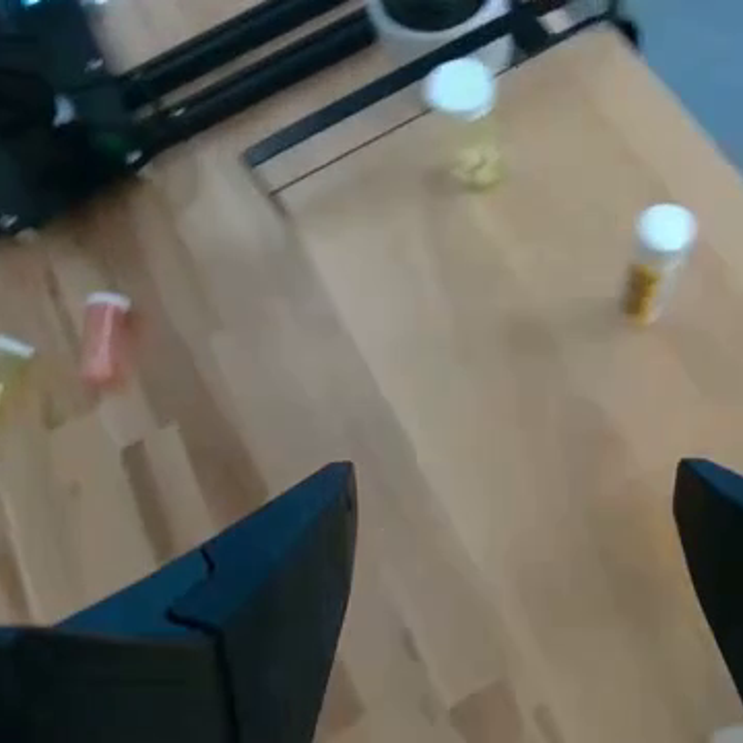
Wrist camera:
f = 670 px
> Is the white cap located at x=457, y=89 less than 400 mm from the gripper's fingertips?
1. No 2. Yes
2.
